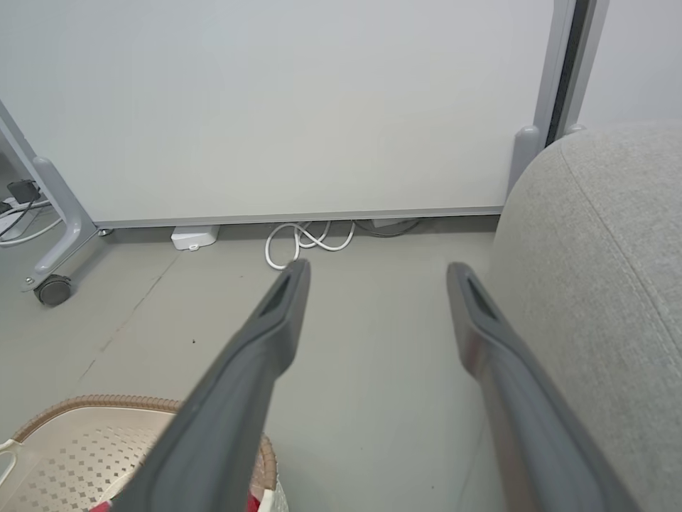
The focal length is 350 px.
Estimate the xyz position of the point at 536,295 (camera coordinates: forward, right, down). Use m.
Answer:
(0.258, 0.154, 0.032)

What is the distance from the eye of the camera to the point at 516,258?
1.019 feet

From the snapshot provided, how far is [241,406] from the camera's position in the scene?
6.7 cm

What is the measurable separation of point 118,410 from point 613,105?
81.2 centimetres

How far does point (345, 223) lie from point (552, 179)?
22.75 inches

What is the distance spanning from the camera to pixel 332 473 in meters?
0.434

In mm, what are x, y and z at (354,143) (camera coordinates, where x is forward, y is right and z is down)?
(632, 25, -205)

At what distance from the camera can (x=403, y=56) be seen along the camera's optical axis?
1.723 ft

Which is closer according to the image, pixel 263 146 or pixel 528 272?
pixel 528 272

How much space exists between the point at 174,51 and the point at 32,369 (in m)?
0.601

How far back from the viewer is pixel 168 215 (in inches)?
31.96

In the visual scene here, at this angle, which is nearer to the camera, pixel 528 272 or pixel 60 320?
pixel 528 272

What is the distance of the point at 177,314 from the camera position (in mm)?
696

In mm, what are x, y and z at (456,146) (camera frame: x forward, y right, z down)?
(607, 208, -198)

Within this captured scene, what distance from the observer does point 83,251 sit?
3.004 feet

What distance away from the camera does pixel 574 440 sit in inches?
2.09

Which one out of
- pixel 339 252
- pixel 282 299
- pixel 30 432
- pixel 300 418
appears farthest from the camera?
pixel 339 252

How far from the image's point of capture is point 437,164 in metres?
0.635

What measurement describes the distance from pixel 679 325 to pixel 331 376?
45.9 centimetres

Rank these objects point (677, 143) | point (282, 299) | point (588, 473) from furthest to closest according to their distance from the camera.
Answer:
point (677, 143)
point (282, 299)
point (588, 473)

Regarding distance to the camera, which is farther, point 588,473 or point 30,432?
point 30,432

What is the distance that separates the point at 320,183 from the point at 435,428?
1.581ft

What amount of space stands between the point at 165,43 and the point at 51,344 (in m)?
0.580
